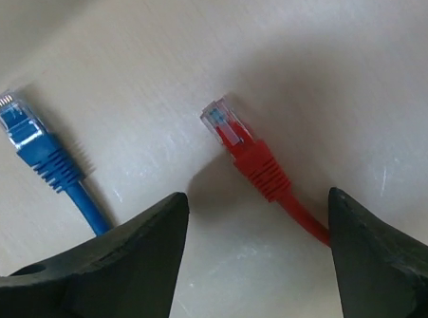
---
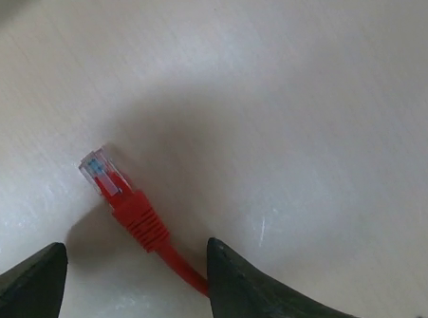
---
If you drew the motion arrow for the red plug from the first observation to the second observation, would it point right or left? left
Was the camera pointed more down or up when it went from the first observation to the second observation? up
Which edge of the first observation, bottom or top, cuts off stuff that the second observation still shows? top
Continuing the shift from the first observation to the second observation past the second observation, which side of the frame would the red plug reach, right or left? left
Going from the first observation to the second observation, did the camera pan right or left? right
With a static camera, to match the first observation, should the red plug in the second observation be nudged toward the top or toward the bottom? toward the top
